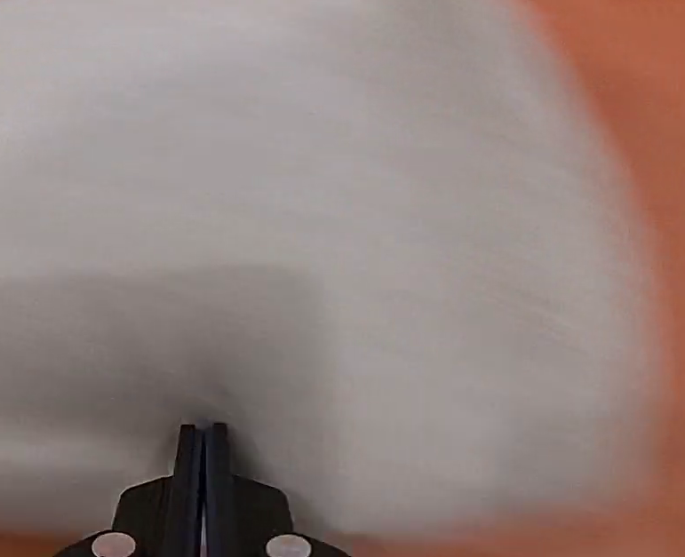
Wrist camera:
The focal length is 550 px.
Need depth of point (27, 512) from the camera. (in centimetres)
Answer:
11.9
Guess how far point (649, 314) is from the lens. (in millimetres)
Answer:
148
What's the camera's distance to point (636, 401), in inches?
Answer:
5.3
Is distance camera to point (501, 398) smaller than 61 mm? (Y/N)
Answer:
N
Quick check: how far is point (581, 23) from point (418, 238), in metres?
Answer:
0.153
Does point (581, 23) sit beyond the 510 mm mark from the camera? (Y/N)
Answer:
N
